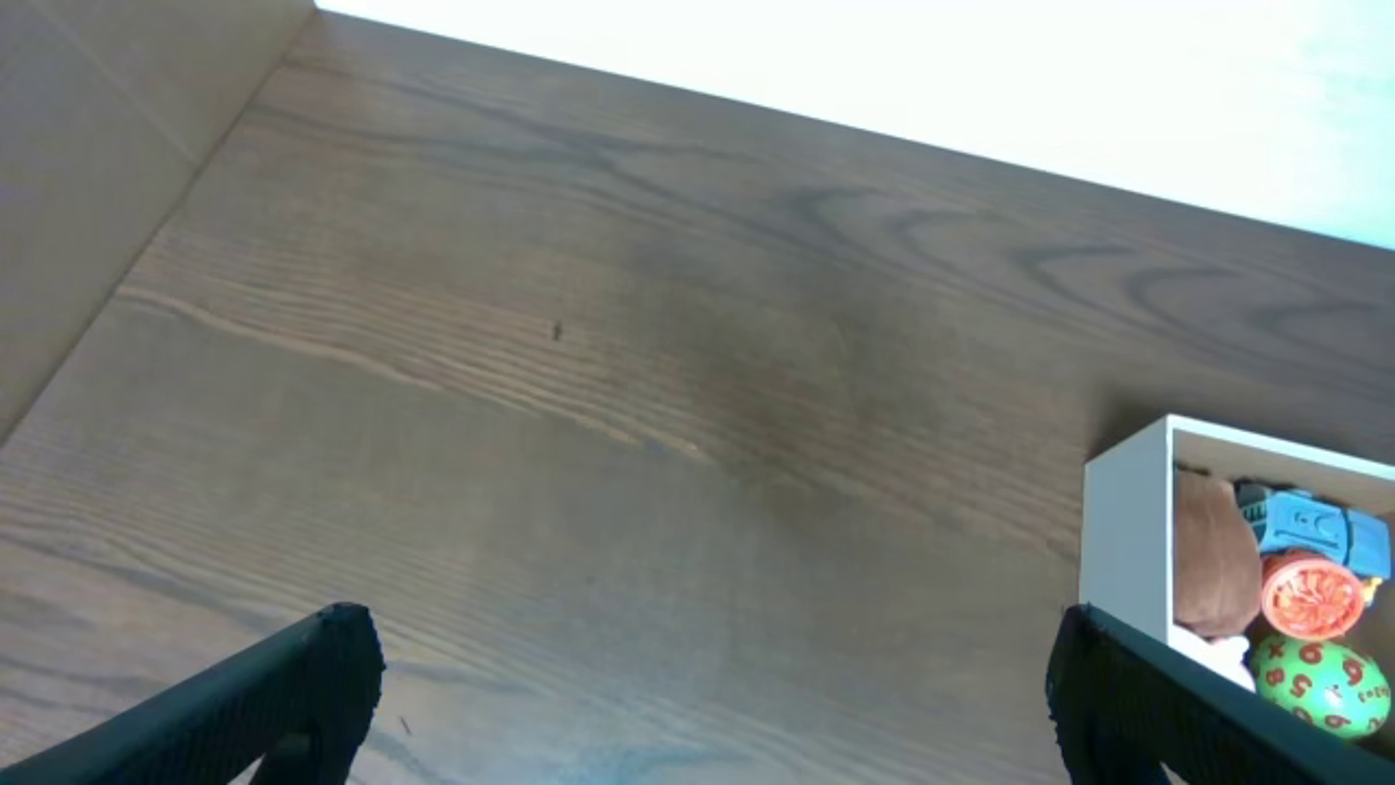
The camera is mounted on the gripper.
**Question:** Hey, how wide's the plush at (1217,568) (metres)? Roughly is fine. Digits only.
**Answer:** 0.05

**Question:** Sanity check: how long is the plush at (1217,568) really (metres)? Roughly is fine. Digits only.
**Answer:** 0.09

**Question:** Estimate depth: the plush at (1217,568). (Unit: metres) Roughly is fine. Digits only.
**Answer:** 0.42

